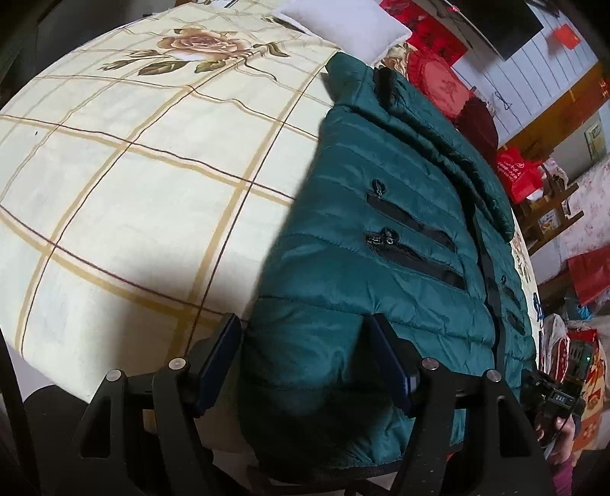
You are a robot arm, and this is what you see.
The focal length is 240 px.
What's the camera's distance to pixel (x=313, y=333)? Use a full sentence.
The picture puts pixel (x=313, y=333) at a depth of 10.0 cm.
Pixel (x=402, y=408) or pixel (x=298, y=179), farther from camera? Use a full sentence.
Between pixel (x=402, y=408) and pixel (x=298, y=179), the one lying at greater depth is pixel (x=298, y=179).
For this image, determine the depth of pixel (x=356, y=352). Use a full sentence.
The range from the camera to pixel (x=356, y=352) is 10.2 cm.
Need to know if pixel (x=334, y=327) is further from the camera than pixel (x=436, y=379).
Yes.
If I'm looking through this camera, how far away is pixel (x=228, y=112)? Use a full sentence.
From the lens, pixel (x=228, y=112) is about 18.8 cm away.
